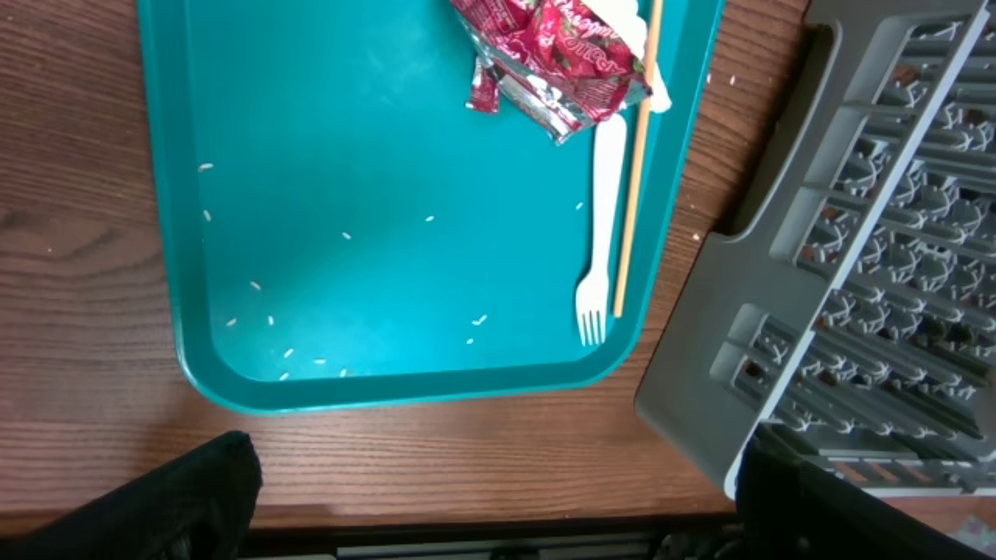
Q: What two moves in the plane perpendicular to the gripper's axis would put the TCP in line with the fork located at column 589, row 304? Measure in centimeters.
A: In the gripper's own frame, pointing the fingers straight at the fork located at column 589, row 304 calls for a shift of 6.4 cm to the right and 10.2 cm down.
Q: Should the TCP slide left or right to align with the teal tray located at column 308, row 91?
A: Left, as far as I can tell.
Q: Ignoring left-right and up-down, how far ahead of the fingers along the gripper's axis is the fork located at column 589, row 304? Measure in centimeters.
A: 24.8 cm in the pointing direction.
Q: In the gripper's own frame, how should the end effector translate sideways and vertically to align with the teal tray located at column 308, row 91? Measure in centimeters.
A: It's 9.7 cm to the left and 4.6 cm up.
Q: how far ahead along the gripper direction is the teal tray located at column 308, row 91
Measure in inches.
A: Still 8.0 in.
